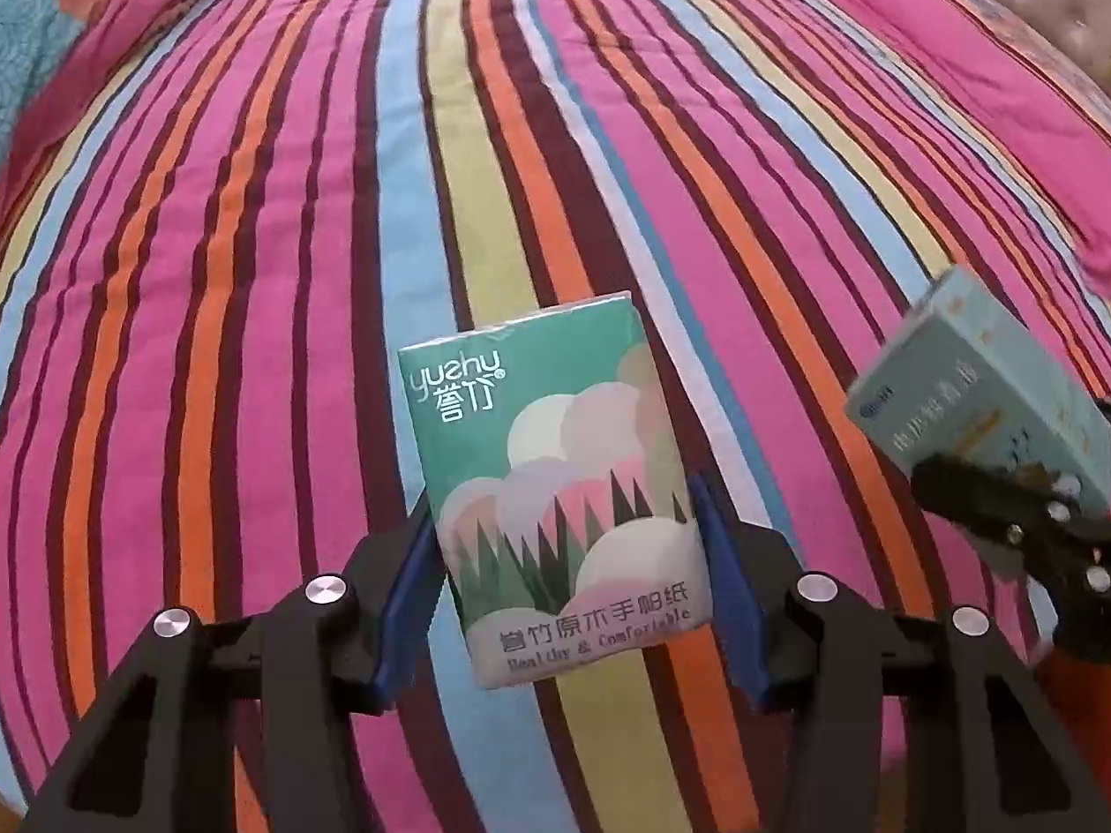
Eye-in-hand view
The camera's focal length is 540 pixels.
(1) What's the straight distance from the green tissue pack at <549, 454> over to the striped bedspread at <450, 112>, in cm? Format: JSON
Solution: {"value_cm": 29}
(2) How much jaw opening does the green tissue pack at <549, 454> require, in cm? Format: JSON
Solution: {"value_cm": 5}
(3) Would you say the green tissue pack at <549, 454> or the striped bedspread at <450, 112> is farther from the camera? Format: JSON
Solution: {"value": "striped bedspread"}
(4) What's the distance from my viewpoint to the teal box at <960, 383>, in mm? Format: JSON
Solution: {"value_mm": 116}
